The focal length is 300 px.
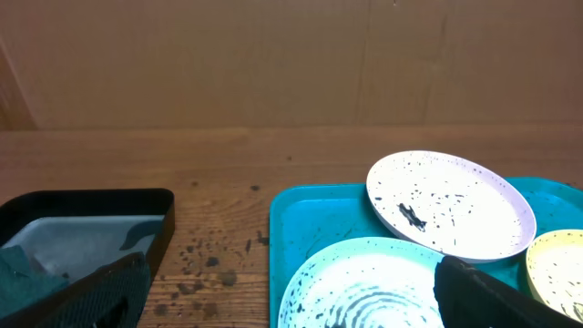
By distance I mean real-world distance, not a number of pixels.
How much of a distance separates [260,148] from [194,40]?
23.4 cm

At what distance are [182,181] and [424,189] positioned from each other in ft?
1.113

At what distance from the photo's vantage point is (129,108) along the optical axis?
0.595m

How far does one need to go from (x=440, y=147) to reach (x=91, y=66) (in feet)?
2.185

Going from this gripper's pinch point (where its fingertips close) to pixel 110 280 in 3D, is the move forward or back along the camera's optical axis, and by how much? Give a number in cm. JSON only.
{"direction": "back", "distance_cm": 1.8}

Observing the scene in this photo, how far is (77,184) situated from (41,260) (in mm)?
162

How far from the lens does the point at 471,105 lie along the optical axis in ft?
2.026

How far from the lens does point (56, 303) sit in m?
0.062

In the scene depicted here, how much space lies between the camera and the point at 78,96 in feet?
1.901

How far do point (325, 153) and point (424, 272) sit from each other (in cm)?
27.3

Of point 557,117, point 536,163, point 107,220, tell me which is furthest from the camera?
point 557,117

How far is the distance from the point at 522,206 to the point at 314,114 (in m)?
0.385

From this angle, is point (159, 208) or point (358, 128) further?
point (358, 128)

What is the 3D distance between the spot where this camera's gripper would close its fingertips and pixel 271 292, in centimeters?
18.2

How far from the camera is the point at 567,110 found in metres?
0.631

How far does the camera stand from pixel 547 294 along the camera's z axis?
0.266 m

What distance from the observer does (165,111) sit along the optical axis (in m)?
0.600

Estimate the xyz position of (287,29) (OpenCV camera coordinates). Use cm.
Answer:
(-0.9, -24.5, 53.5)

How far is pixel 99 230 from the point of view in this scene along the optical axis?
33.6cm

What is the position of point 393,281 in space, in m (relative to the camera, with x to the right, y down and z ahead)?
(0.096, 0.110, 0.279)

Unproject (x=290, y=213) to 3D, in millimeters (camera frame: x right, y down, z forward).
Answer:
(-3, 61, 368)

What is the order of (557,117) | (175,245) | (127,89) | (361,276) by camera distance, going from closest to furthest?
(361,276), (175,245), (127,89), (557,117)

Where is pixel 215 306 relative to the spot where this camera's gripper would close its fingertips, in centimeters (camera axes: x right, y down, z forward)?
(-6.8, 9.4, 16.9)

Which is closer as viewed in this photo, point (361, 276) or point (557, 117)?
point (361, 276)

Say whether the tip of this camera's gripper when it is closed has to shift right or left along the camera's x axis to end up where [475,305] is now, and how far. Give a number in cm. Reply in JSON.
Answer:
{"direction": "right", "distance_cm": 4.8}

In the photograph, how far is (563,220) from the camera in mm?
359
